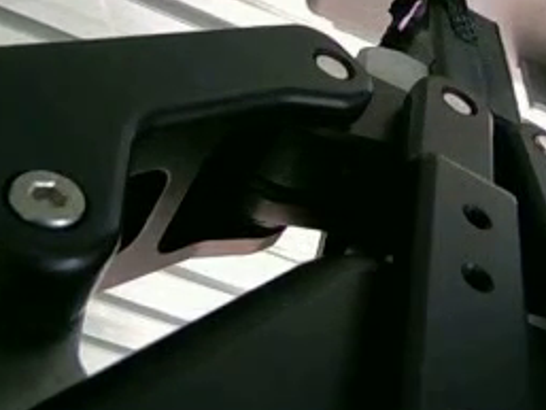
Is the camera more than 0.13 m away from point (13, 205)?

No

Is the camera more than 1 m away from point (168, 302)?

No

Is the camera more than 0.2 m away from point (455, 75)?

No

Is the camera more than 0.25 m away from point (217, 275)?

Yes

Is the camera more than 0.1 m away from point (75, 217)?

No

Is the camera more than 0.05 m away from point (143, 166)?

Yes

